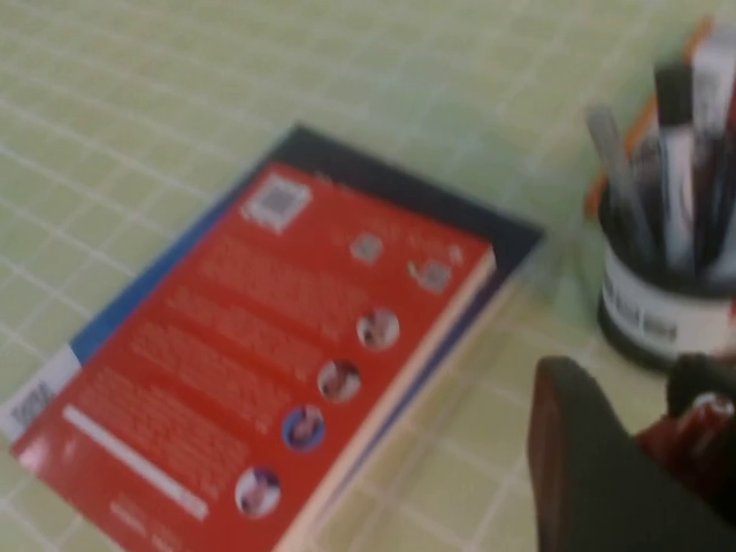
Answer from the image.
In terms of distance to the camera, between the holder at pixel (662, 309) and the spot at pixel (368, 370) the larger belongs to the spot at pixel (368, 370).
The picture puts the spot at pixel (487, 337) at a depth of 39.4 centimetres.
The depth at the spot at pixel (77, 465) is 38.1 centimetres.
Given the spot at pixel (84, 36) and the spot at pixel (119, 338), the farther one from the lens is the spot at pixel (84, 36).
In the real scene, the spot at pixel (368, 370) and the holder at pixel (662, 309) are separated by 14.7 centimetres, point to point.
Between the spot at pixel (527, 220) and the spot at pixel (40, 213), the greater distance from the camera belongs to the spot at pixel (40, 213).
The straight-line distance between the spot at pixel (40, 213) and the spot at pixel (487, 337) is 37.3 centimetres.
